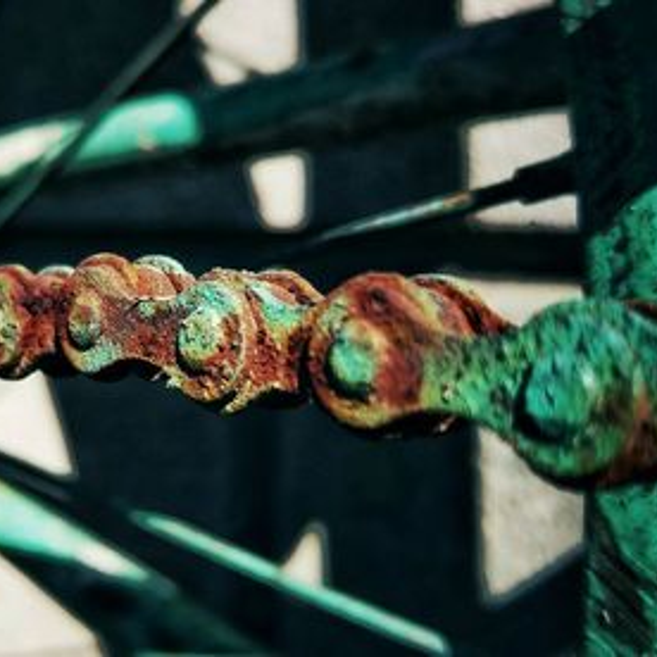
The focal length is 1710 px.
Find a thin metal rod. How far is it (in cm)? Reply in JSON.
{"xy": [448, 205], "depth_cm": 43.0}
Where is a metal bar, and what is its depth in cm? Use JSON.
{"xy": [279, 108], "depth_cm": 50.7}
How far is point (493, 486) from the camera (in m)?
0.601
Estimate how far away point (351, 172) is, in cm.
63.9
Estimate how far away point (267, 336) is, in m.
0.333
